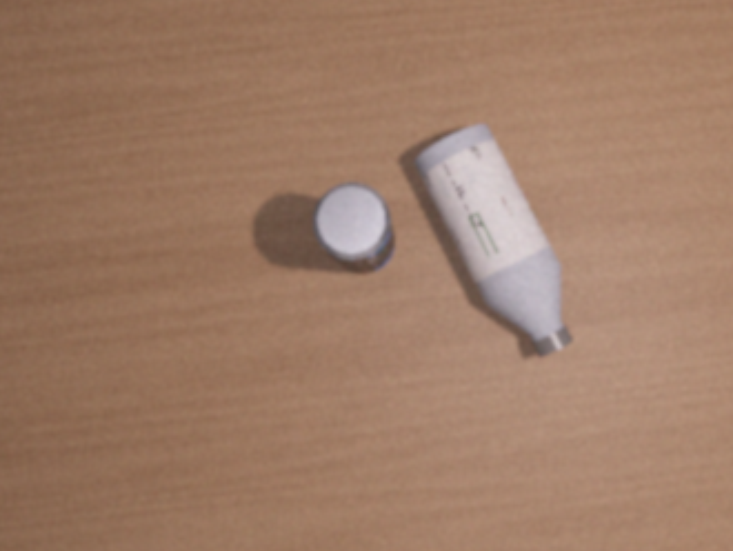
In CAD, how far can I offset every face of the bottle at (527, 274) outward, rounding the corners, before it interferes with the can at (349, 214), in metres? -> 0.038
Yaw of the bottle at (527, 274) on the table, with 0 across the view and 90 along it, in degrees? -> 64
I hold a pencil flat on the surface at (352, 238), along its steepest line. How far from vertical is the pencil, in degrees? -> 90
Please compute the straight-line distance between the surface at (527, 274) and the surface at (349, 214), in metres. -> 0.149
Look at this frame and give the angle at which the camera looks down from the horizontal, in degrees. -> 85
